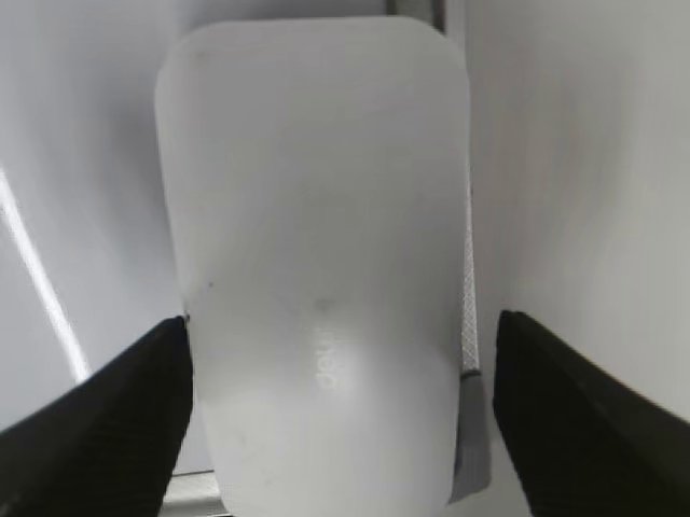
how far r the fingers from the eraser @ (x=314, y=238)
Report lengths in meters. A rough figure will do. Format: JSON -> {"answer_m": 0.03}
